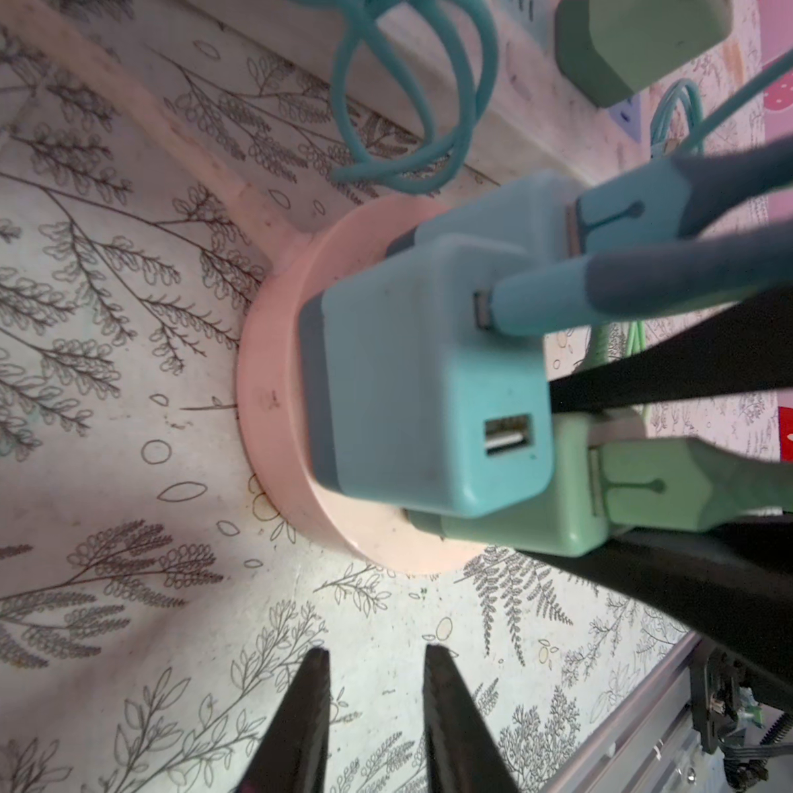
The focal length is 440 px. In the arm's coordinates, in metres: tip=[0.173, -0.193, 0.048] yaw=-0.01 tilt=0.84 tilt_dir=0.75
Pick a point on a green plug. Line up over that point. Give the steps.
Green plug: at (673, 483)
Going straight down, the gripper lands at: (282, 616)
Error right in the image: about 0.026 m
Error up in the image: about 0.038 m
Image right, in the arm's axes = (cos(yaw), sin(yaw)) = (cos(-0.01), sin(-0.01)) = (1.000, -0.010)
Image up, in the arm's axes = (-sin(yaw), cos(yaw)) = (0.010, 1.000)
Move = error right * image right + error up * image up = 0.026 * (1.000, -0.010) + 0.038 * (0.010, 1.000) = (0.026, 0.038) m
New position = tip + move = (0.173, -0.193) + (0.026, 0.038) = (0.199, -0.155) m
Length of the move = sqrt(0.026^2 + 0.038^2) = 0.046 m
Lined up to begin with (within 0.02 m)? 0.046 >= 0.02, so no
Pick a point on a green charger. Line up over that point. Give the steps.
Green charger: at (624, 42)
Going straight down, the gripper lands at: (282, 616)
Error right in the image: about 0.101 m
Error up in the image: about 0.179 m
Image right, in the arm's axes = (cos(yaw), sin(yaw)) = (cos(-0.01), sin(-0.01)) = (1.000, -0.010)
Image up, in the arm's axes = (-sin(yaw), cos(yaw)) = (0.010, 1.000)
Move = error right * image right + error up * image up = 0.101 * (1.000, -0.010) + 0.179 * (0.010, 1.000) = (0.103, 0.178) m
New position = tip + move = (0.173, -0.193) + (0.103, 0.178) = (0.276, -0.015) m
Length of the move = sqrt(0.103^2 + 0.178^2) = 0.206 m
Lined up to begin with (within 0.02 m)? 0.206 >= 0.02, so no
